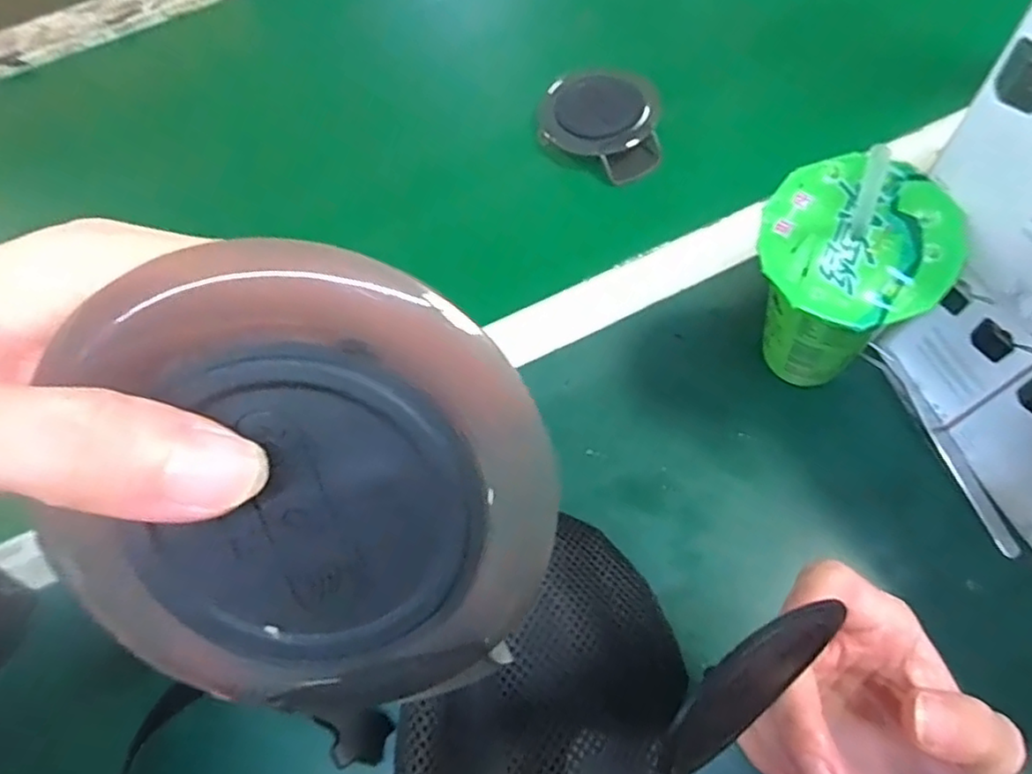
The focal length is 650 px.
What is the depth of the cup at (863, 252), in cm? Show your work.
Edges: (832, 157), (831, 381)
True size parallel to the image plane ≈ 11.6 cm
Apparent size = sqrt((832 - 831)^2 + (381 - 157)^2) = 224 px
Depth = focal length * true size / apparent size = 650 * 11.6 / 224 = 33.7 cm
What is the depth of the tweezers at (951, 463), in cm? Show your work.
Edges: (869, 343), (1019, 556)
True size parallel to the image plane ≈ 15.7 cm
Apparent size = sqrt((1019 - 869)^2 + (556 - 343)^2) = 261 px
Depth = focal length * true size / apparent size = 650 * 15.7 / 261 = 39.1 cm
